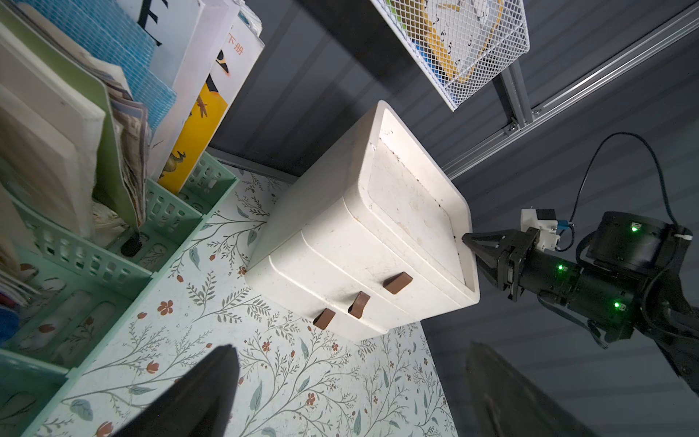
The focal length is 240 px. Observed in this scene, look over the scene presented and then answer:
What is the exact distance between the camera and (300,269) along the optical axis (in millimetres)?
341

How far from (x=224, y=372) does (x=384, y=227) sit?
0.673 feet

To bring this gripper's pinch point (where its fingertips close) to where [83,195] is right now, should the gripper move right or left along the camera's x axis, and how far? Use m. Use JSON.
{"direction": "left", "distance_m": 0.179}

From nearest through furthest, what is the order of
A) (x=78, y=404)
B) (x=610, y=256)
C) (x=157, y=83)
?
(x=157, y=83) < (x=78, y=404) < (x=610, y=256)

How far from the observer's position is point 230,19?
0.20 m

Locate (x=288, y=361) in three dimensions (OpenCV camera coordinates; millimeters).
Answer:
(-94, 209, 382)

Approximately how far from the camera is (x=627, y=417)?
474 mm

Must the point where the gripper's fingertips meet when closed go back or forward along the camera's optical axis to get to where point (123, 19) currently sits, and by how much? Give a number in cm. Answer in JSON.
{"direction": "forward", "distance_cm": 3.9}

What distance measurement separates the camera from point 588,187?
540 millimetres

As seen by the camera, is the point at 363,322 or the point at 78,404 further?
the point at 363,322

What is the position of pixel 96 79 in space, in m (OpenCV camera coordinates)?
(-0.109, -0.056, 0.105)

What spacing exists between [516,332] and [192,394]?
2.457 ft

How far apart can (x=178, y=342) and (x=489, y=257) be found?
44.7 cm

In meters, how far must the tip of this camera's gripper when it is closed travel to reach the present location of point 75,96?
0.17

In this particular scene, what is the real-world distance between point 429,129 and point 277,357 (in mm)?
546

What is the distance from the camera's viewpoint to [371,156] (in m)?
0.29

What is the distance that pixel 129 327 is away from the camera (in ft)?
0.89

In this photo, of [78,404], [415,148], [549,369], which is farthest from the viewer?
[549,369]

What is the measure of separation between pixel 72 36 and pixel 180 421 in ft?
0.63

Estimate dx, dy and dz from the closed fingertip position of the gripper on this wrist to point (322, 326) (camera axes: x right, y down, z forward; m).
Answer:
(-0.044, 0.122, 0.320)

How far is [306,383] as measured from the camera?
0.39 metres

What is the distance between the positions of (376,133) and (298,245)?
168 mm

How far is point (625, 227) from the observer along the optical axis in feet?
0.93

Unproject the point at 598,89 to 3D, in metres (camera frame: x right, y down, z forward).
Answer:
(0.564, -0.273, 0.552)

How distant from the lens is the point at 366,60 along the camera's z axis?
402mm

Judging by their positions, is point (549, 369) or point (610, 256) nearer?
point (610, 256)

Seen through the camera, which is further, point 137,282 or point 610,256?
point 610,256
